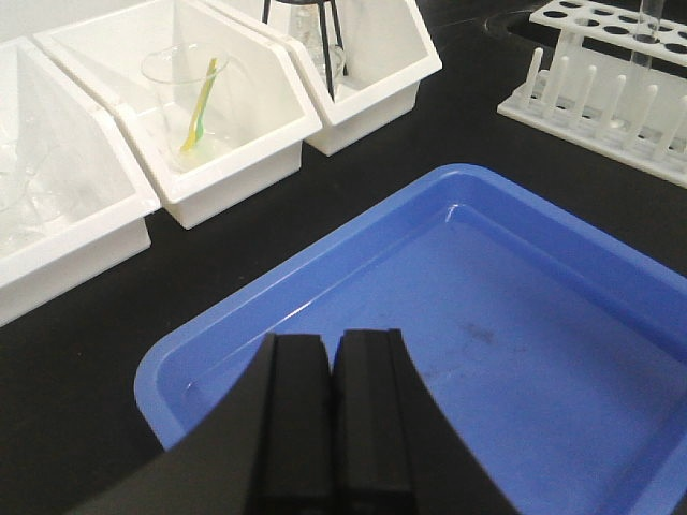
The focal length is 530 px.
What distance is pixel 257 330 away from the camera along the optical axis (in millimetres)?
380

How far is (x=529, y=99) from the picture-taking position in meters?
0.57

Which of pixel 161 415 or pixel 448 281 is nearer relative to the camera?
pixel 161 415

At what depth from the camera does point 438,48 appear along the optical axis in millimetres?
704

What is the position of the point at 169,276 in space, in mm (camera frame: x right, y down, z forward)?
(-133, 32, 430)

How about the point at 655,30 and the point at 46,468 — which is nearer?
the point at 46,468

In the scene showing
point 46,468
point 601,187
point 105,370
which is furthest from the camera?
point 601,187

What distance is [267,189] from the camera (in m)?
0.50

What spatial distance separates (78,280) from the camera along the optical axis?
1.386ft

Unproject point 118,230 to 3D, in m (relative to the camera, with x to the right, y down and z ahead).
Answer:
(-0.167, -0.005, 0.414)

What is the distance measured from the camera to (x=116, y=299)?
41.5 centimetres

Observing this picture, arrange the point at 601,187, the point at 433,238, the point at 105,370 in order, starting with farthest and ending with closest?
the point at 601,187
the point at 433,238
the point at 105,370

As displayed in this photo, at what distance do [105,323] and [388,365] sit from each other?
0.35m

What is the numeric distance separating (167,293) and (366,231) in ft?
0.54

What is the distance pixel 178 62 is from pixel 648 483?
547mm

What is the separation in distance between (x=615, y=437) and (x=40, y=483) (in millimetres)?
345

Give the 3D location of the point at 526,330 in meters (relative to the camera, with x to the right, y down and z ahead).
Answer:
(0.136, 0.067, 0.380)

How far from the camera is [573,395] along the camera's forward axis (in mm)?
343

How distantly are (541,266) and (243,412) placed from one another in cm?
38.5

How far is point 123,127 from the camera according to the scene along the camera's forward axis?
40.2 centimetres

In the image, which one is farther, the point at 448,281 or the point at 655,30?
the point at 655,30

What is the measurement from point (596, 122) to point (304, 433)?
0.54 metres

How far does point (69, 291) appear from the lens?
0.42 meters
